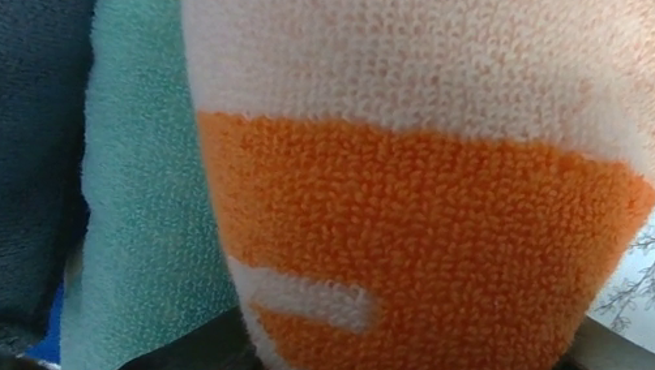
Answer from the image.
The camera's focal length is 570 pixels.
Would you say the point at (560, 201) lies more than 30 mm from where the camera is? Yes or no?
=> yes
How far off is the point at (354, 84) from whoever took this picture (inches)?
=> 2.7 in
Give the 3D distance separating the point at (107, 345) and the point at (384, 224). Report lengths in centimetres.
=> 8.9 cm
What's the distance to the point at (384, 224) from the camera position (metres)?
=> 0.071 m
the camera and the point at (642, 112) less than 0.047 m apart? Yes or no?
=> no
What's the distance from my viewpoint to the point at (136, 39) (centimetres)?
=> 11.5 cm
